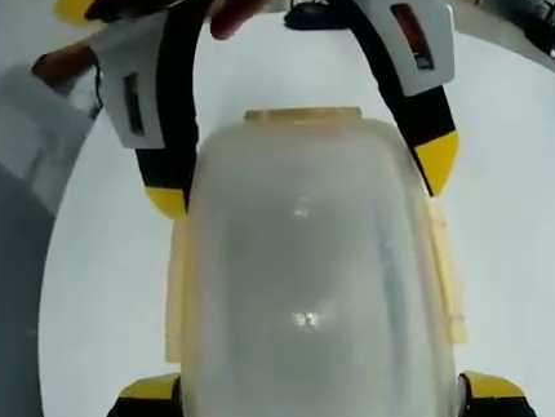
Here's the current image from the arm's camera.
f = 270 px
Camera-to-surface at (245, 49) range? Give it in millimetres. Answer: 317 millimeters.
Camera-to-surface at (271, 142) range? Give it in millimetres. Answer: 159 millimeters.
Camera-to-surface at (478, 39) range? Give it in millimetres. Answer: 350 millimeters.
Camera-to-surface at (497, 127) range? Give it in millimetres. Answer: 229 millimeters.
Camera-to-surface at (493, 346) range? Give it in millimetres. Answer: 131 millimeters.
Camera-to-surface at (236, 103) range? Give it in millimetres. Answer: 260 millimeters.
